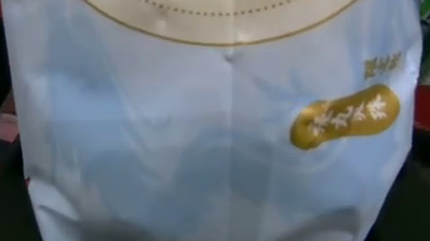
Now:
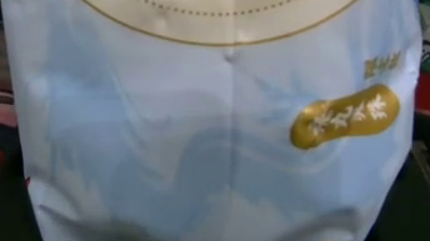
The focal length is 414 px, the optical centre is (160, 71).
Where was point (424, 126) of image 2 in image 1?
out of view
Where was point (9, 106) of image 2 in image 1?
hidden
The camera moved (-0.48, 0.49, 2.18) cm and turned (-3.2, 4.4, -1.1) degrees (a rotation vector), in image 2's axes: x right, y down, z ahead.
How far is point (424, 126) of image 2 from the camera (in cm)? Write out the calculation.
In image 1: out of view, so can't triangulate
Depth by eye ≈ 88.5 cm
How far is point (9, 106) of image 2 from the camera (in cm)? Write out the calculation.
In image 1: hidden, so can't triangulate
Depth by eye ≈ 70.3 cm
